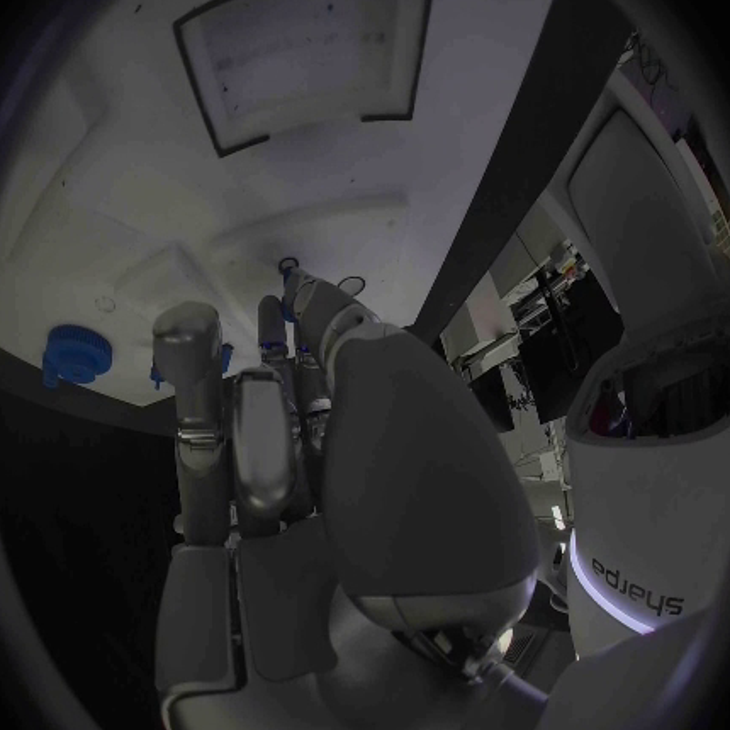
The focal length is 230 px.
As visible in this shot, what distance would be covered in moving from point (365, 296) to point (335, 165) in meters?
0.102

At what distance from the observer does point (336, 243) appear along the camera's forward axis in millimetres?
128

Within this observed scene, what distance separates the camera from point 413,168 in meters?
0.103

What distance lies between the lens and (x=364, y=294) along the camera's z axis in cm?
18.4

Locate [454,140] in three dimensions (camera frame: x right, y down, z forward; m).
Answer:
(0.046, -0.092, 0.091)

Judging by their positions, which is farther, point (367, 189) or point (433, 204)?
point (433, 204)

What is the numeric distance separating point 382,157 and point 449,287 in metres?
0.163

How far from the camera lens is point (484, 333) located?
137.6 cm

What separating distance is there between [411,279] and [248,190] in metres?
0.144

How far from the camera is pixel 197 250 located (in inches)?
3.87

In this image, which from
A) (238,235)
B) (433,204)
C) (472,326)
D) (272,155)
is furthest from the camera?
(472,326)

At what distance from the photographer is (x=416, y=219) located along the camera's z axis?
136 mm

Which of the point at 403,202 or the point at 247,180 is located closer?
the point at 247,180

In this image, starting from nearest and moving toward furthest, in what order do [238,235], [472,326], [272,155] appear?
[272,155], [238,235], [472,326]

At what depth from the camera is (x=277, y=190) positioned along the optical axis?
92mm

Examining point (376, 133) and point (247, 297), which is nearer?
point (376, 133)

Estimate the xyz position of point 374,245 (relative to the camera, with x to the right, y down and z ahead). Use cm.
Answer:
(0.6, -6.1, 13.9)

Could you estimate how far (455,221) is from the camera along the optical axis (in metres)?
0.147

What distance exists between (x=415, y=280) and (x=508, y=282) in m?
1.006

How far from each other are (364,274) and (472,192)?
0.289ft

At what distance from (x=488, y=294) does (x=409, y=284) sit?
1511 mm

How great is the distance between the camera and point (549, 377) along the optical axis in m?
0.902

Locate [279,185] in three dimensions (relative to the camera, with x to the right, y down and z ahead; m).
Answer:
(-0.039, -0.068, 0.091)
